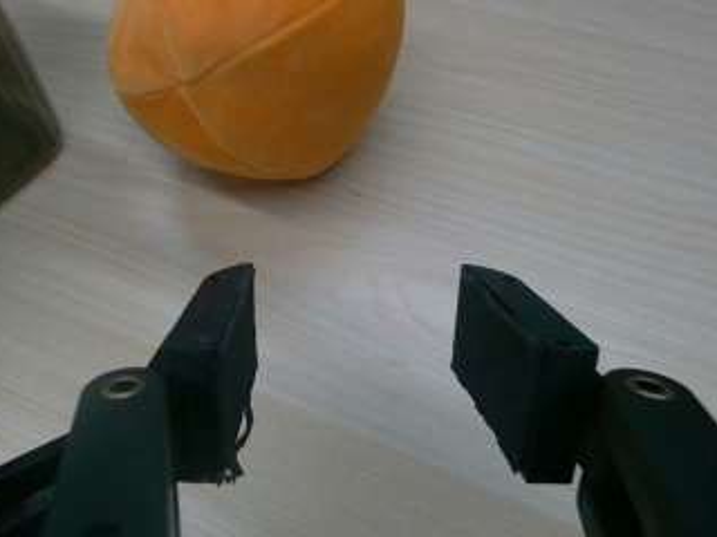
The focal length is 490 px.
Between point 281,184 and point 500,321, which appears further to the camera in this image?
point 281,184

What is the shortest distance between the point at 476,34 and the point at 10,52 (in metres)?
0.265

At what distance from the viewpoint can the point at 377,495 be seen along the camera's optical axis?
0.180 meters

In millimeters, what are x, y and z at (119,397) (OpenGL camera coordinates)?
(-33, -18, -63)

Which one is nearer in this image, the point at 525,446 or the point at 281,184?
the point at 525,446

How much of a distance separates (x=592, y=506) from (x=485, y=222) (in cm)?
18.5

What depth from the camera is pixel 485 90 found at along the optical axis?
29.4cm

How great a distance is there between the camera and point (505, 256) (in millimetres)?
237

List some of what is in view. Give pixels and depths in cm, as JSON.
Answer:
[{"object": "ball", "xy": [261, 77], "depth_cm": 17.3}]

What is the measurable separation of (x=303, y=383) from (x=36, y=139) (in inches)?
7.32

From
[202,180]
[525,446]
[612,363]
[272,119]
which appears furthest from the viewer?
[202,180]

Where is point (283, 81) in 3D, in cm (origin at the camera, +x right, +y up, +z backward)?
(-2.8, 6.9, -17.7)

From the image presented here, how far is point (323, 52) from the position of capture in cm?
17.7

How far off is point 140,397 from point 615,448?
2.49 inches

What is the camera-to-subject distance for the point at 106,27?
30.7 centimetres

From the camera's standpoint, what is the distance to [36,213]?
0.232 meters

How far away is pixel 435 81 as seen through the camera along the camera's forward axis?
11.65 inches

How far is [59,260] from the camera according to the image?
21.9 centimetres
